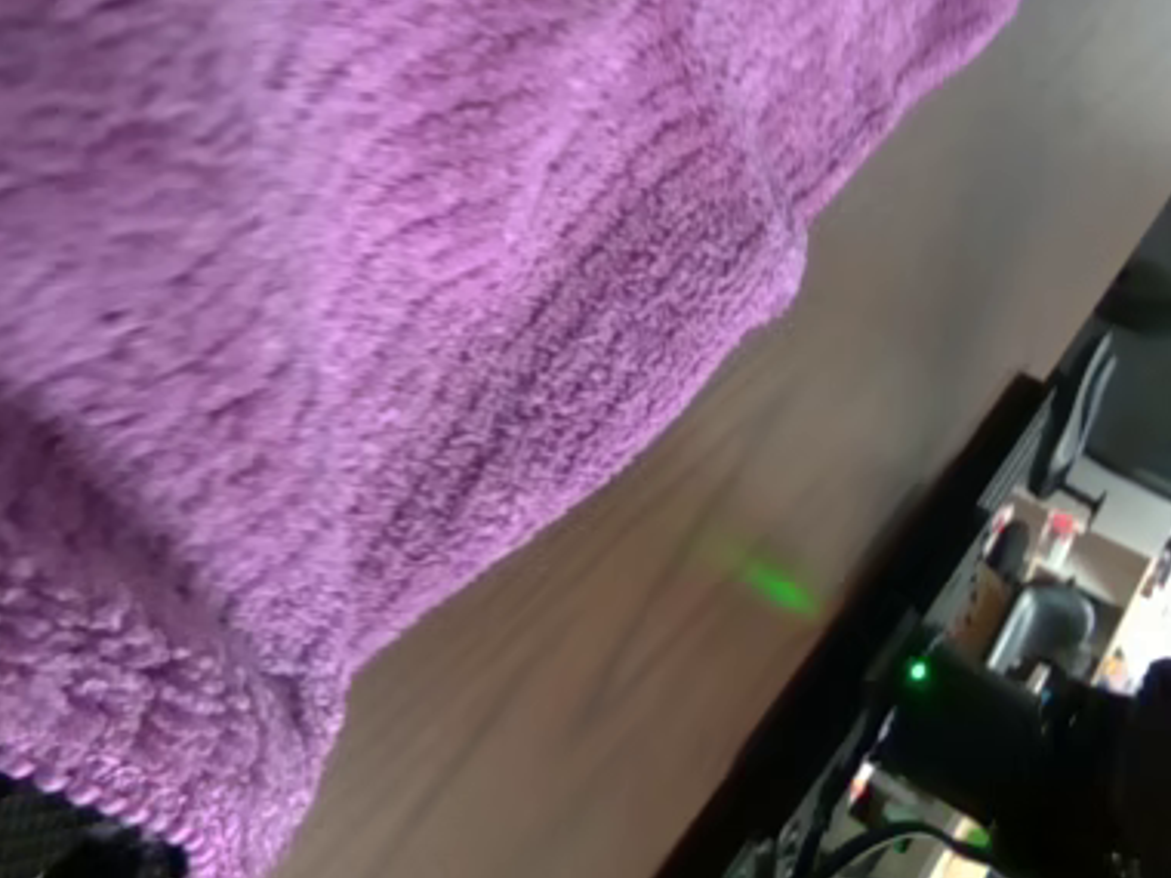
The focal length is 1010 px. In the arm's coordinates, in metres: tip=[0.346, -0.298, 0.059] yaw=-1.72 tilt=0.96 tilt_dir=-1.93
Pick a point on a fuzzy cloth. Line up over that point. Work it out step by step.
Fuzzy cloth: pixel (266, 134)
Spot straight below the gripper: (259, 453)
Offset right in the picture ~ 0.012 m
Offset up in the picture ~ 0.038 m
Picture right, in the arm's axes = (cos(yaw), sin(yaw)) = (cos(-1.72), sin(-1.72)) = (-0.149, -0.989)
Picture up, in the arm's axes = (-sin(yaw), cos(yaw)) = (0.989, -0.149)
Move = offset right * picture right + offset up * picture up = 0.012 * (-0.149, -0.989) + 0.038 * (0.989, -0.149) = (0.036, -0.018) m
Target = tip + move = (0.346, -0.298) + (0.036, -0.018) = (0.382, -0.316) m
Distance to move = sqrt(0.036**2 + (-0.018)**2) = 0.040 m
Lined up already (within 0.02 m)? 0.040 >= 0.02, so no
